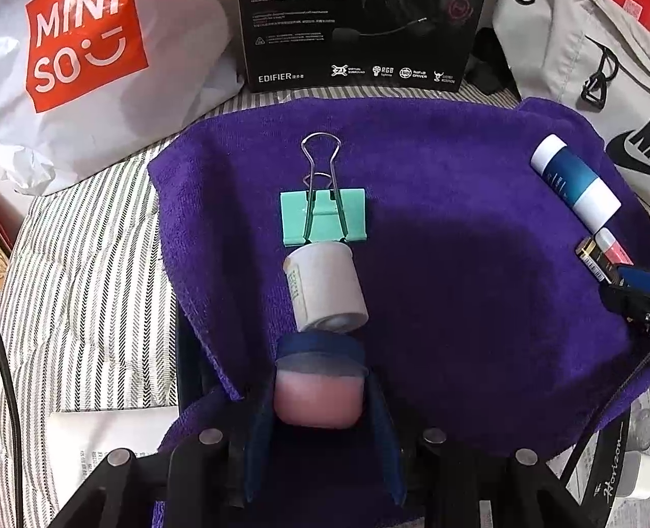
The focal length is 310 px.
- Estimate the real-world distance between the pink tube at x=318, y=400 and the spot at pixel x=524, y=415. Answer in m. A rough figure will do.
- 0.10 meters
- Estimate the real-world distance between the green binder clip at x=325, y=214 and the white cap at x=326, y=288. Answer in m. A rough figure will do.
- 0.05 meters
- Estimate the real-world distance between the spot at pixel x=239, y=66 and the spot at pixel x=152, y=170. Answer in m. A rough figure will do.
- 0.15 meters
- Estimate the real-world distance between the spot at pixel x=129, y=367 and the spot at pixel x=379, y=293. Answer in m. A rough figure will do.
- 0.13 meters
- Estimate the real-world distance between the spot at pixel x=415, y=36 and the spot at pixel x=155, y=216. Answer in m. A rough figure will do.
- 0.26 meters
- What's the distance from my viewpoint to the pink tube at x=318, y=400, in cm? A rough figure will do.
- 10 centimeters
